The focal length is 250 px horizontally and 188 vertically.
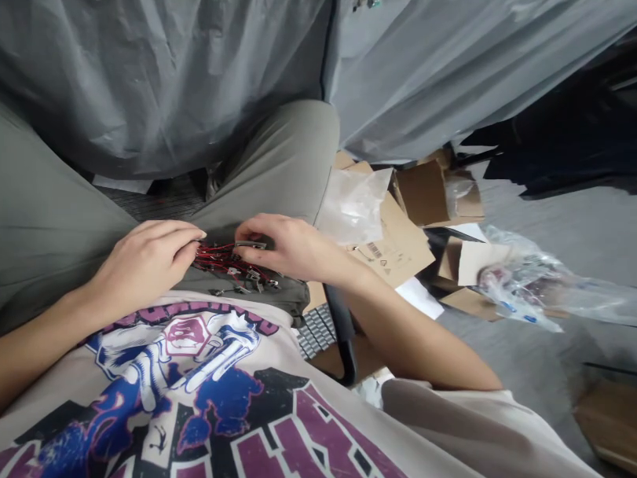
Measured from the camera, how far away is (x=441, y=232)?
156.2cm

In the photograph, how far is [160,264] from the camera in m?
0.204

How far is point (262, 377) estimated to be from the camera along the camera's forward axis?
0.217 m

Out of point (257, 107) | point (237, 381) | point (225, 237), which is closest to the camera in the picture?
point (237, 381)

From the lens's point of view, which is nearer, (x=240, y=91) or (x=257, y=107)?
(x=240, y=91)

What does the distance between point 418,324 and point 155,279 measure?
0.895 feet

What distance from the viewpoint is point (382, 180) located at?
79.4 centimetres

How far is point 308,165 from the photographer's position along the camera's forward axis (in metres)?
0.393

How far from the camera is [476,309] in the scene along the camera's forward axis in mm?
1528

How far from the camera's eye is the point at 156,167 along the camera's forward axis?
47.0 cm

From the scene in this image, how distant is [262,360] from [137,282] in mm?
173

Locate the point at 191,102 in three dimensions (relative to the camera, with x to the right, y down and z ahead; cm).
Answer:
(-17.3, -25.8, 31.4)

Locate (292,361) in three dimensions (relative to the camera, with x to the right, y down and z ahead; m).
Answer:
(-0.029, 0.178, 0.280)

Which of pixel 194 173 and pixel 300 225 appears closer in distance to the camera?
pixel 300 225

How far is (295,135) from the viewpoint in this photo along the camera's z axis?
380 mm

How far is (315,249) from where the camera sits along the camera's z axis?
0.859 ft

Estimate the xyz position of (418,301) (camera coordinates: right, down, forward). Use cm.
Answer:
(42.5, 37.9, 137.0)

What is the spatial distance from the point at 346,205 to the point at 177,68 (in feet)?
2.014

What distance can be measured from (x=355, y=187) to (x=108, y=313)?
737 millimetres

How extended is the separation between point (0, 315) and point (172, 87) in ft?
1.362

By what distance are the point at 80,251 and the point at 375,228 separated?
785mm

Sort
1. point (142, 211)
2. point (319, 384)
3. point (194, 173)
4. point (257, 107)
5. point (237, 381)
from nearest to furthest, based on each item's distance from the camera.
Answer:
1. point (237, 381)
2. point (319, 384)
3. point (257, 107)
4. point (142, 211)
5. point (194, 173)
